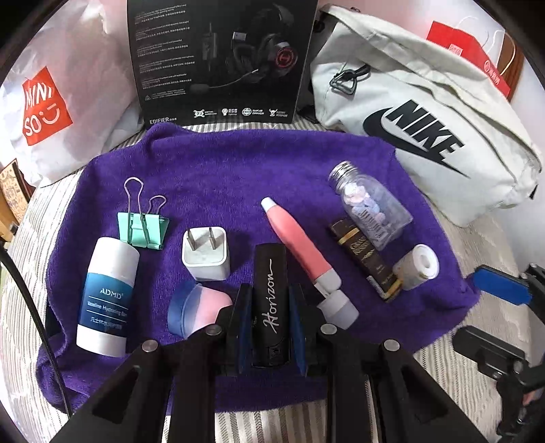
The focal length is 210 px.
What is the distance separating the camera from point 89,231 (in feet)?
0.441

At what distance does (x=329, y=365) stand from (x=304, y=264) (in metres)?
0.083

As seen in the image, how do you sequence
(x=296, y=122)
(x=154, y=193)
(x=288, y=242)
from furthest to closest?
(x=296, y=122), (x=154, y=193), (x=288, y=242)

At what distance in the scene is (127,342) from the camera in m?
0.104

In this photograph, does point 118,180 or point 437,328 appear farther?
point 118,180

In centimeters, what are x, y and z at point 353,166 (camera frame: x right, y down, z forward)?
(7.6, -6.3, 17.1)

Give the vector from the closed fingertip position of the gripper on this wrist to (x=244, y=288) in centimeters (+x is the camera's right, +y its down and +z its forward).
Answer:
(-1.4, -0.5, -1.5)

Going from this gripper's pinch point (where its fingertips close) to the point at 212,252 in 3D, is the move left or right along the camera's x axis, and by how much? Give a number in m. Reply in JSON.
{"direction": "left", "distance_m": 0.033}

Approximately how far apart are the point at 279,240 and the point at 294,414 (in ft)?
0.425

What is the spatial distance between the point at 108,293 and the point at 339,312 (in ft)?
0.461

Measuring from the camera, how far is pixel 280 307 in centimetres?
11.0

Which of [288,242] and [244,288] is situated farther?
[288,242]

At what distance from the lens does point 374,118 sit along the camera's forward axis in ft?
0.637

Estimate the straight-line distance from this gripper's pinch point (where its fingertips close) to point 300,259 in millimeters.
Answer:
32

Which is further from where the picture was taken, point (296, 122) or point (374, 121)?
point (296, 122)

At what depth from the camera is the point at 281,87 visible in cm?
21.2

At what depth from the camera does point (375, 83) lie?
0.176 meters

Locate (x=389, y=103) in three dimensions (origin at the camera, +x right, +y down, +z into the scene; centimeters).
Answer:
(13.7, -15.2, 17.4)

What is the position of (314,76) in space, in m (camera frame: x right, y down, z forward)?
(0.060, -0.211, 0.212)

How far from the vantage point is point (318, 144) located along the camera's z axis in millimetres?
195

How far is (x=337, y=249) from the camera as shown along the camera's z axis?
16.0 cm

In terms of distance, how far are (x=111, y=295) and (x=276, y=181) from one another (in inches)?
6.44

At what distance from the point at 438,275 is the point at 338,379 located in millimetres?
159

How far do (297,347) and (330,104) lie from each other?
0.270 meters

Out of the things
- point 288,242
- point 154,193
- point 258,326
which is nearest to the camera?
point 258,326

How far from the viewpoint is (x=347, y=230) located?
6.24 inches

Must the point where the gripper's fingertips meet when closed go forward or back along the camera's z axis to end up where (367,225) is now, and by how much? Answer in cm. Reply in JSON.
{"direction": "forward", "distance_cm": 2.8}
